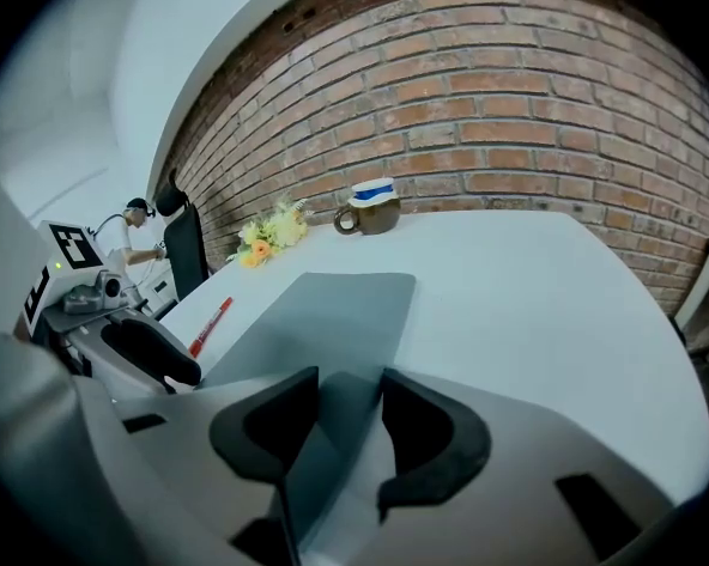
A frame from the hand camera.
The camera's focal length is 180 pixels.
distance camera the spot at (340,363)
In camera coordinates, the spot at (340,363) has a depth of 12.0 centimeters.

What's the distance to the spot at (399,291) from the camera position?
From the lens, the spot at (399,291) is about 18.6 centimeters away.

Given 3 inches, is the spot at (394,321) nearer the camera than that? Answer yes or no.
no

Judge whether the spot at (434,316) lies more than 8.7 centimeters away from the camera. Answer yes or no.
yes

